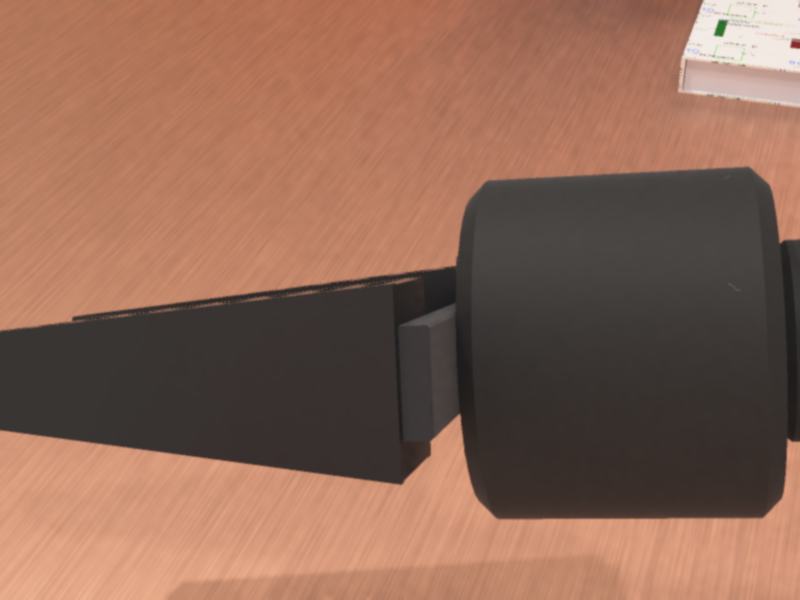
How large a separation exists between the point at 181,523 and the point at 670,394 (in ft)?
0.64

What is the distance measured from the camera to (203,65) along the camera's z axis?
69.2cm

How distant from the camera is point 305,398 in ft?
0.81

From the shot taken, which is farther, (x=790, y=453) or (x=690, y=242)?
(x=790, y=453)

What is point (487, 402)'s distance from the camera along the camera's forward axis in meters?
0.26

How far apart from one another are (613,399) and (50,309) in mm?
298

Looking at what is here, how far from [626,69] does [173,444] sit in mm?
480

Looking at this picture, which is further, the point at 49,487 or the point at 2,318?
the point at 2,318

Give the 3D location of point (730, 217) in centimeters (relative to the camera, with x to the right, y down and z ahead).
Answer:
(6.4, -1.6, 26.3)

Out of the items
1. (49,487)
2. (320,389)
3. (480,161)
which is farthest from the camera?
(480,161)

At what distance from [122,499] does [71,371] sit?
0.15 metres

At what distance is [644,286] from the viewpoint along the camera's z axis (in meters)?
0.26

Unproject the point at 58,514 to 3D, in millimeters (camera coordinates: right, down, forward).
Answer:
(-103, 65, 408)

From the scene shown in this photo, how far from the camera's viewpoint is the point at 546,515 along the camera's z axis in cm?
28.5

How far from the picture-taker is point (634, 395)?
258mm

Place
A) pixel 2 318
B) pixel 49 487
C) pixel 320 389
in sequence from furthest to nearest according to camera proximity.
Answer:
pixel 2 318, pixel 49 487, pixel 320 389

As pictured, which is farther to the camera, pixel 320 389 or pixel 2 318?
pixel 2 318

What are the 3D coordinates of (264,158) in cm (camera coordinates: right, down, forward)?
(-6.1, -6.3, 60.5)

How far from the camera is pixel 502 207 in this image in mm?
277

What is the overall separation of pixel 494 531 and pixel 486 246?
0.509 feet

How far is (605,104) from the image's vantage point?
65.3 cm

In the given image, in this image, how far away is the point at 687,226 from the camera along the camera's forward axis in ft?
0.86

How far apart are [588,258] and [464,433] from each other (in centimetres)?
4.3
